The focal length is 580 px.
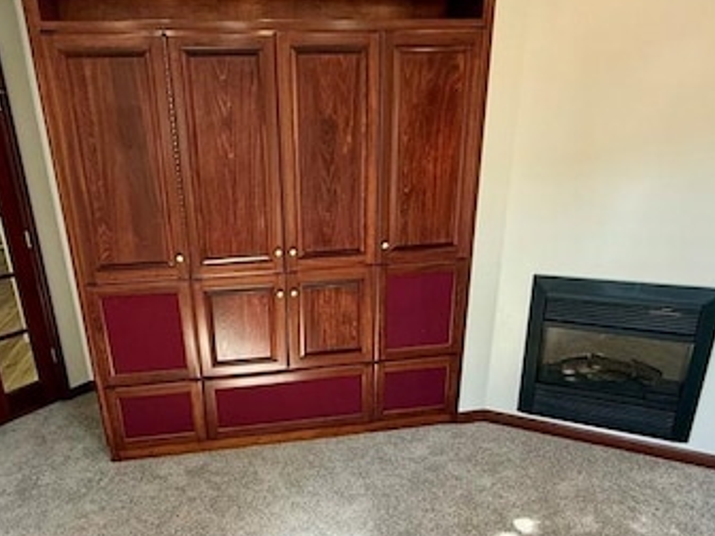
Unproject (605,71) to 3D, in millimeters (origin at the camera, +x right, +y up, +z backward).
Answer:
(1015, 784, -2704)

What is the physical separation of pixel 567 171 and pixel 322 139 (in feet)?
3.68

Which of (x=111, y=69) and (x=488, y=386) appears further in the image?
(x=488, y=386)

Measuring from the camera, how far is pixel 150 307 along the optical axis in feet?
8.65

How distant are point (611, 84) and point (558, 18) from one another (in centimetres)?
36

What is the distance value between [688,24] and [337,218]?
154cm

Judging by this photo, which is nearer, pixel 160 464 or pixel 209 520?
pixel 209 520

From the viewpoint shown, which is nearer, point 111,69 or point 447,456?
point 111,69

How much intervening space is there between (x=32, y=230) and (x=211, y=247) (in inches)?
50.9

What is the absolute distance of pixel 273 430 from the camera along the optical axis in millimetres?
2941

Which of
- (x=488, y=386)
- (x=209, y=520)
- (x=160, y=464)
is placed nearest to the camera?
(x=209, y=520)

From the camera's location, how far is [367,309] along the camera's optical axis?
2.92 metres

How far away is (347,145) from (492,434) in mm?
1662

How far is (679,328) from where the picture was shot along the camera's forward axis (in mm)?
2752

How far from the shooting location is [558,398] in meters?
3.05

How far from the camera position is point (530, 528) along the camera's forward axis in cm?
231

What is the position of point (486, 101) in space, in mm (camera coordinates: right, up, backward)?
(558, 715, -2831)

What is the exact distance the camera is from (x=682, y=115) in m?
2.60

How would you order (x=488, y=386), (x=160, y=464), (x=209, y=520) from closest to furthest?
1. (x=209, y=520)
2. (x=160, y=464)
3. (x=488, y=386)

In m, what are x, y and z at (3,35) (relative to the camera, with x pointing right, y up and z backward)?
(-1.85, 1.18, -3.06)

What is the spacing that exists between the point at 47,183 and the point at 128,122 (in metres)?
1.16

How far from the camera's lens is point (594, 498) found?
8.27 ft

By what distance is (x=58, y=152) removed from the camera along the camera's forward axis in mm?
2386
